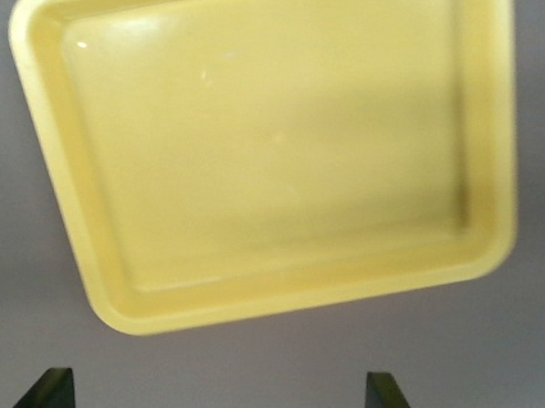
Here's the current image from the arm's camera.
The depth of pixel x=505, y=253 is 393mm.
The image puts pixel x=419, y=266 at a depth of 400mm.
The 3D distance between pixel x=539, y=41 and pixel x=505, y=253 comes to 161mm.
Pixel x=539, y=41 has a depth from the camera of 371mm.
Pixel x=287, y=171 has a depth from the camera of 389mm.
